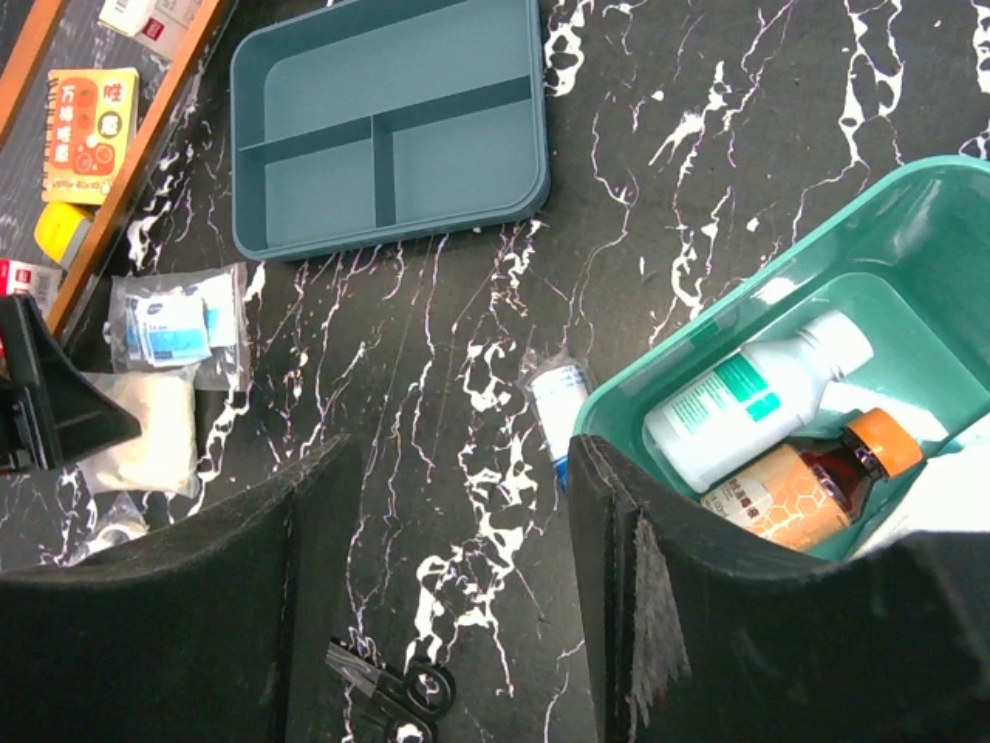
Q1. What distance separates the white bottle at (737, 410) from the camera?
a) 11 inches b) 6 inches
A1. a

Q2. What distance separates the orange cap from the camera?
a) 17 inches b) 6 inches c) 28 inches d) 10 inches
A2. d

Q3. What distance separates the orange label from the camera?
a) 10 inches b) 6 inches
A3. a

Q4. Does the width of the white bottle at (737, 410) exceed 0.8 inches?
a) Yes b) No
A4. a

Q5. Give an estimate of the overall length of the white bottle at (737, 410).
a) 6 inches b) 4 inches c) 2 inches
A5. b

